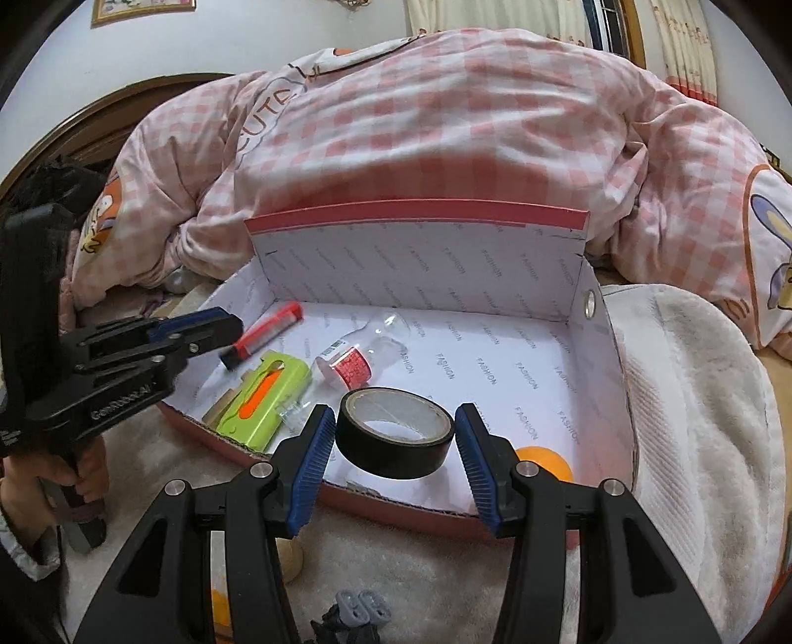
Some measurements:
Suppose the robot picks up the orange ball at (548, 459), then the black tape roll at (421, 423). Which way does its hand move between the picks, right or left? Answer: Left
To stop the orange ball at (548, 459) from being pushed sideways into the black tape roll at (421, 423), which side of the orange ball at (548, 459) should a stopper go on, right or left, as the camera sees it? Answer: Left
